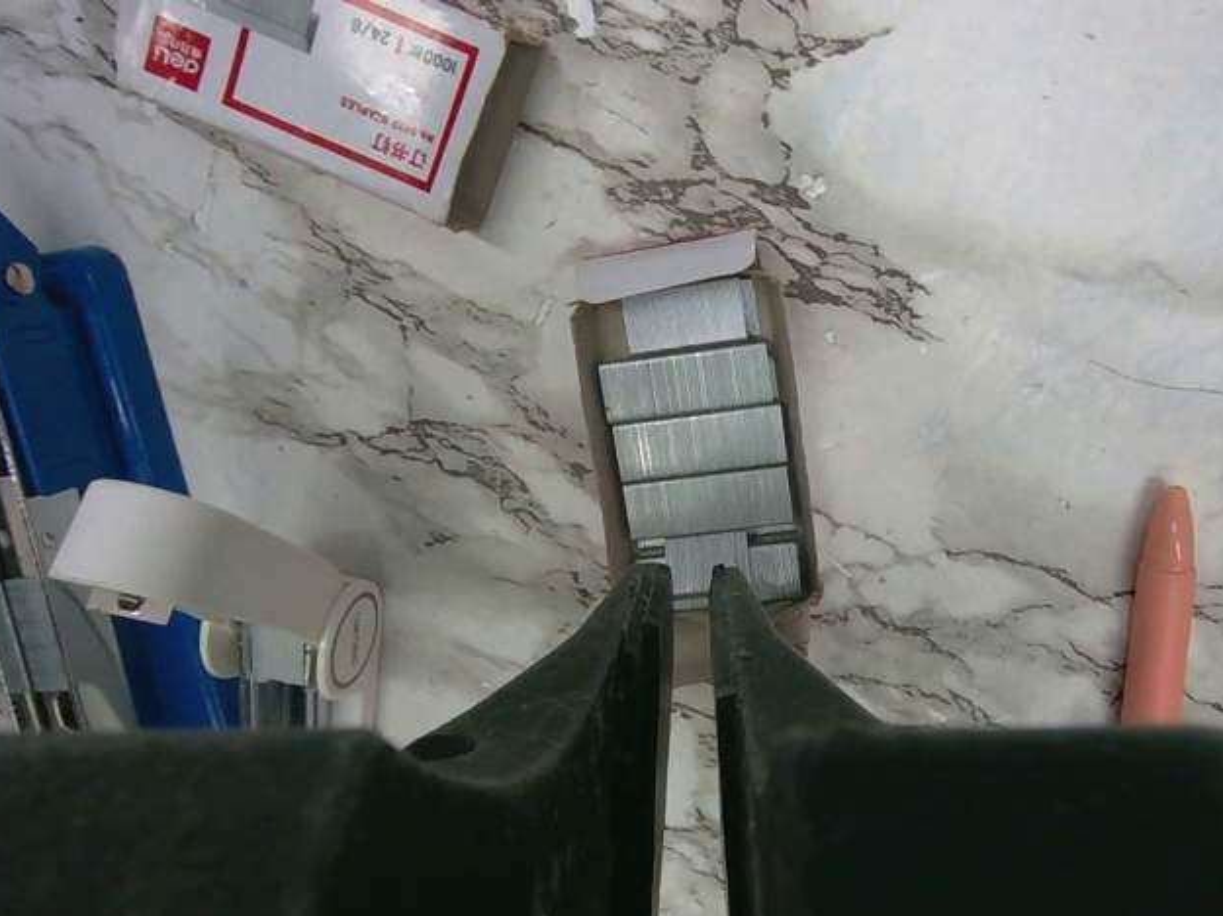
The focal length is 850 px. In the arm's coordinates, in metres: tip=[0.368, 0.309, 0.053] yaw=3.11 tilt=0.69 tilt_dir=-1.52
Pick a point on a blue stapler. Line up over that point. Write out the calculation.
Blue stapler: pixel (14, 318)
Spot straight below the gripper: (703, 538)
Gap right in the picture ≈ -0.129 m
Gap up in the picture ≈ 0.047 m
Picture right, in the arm's axes = (cos(yaw), sin(yaw)) = (cos(3.11), sin(3.11)) = (-1.000, 0.032)
Picture up, in the arm's axes = (-sin(yaw), cos(yaw)) = (-0.032, -1.000)
Move = gap right × picture right + gap up × picture up = -0.129 × (-1.000, 0.032) + 0.047 × (-0.032, -1.000) = (0.127, -0.051) m
Target = tip + move = (0.368, 0.309) + (0.127, -0.051) = (0.495, 0.258) m
Length of the move = √(0.127² + (-0.051)²) = 0.137 m
Lined up before moving (within 0.02 m)? 0.137 ≥ 0.02, so no
